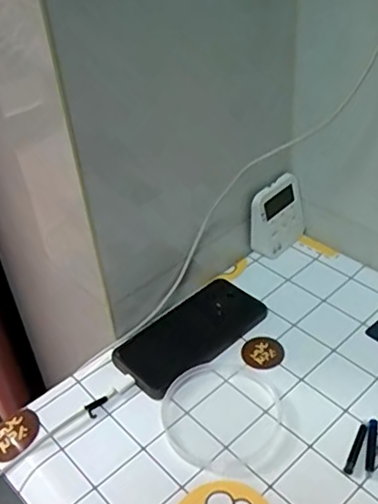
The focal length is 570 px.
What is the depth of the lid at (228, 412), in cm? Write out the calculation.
Edges: (160, 418), (281, 418)
Actual size across the view ≈ 10.4 cm
Apparent size = 281 - 160 = 121 px
Distance = focal length · actual size / apparent size = 570 · 10.4 / 121 = 49.0 cm
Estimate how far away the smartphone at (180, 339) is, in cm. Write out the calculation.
Edges: (136, 385), (253, 297)
Actual size across the view ≈ 14.4 cm
Apparent size = √((253 - 136)² + (385 - 297)²) = 146 px
Distance = focal length · actual size / apparent size = 570 · 14.4 / 146 = 56.2 cm
